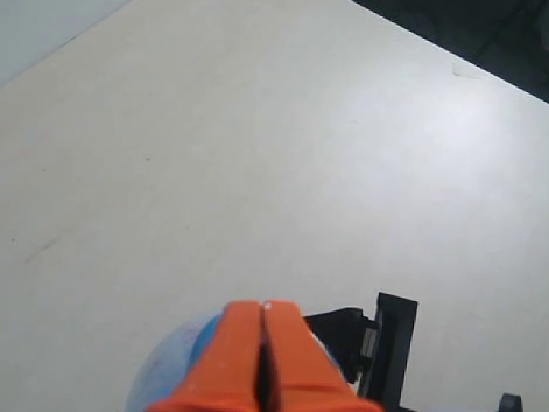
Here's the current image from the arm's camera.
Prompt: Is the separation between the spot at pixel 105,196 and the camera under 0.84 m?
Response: Yes.

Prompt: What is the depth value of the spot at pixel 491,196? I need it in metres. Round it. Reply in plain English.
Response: It's 0.54 m away.

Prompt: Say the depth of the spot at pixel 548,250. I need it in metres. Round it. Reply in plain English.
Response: I'd say 0.52 m.

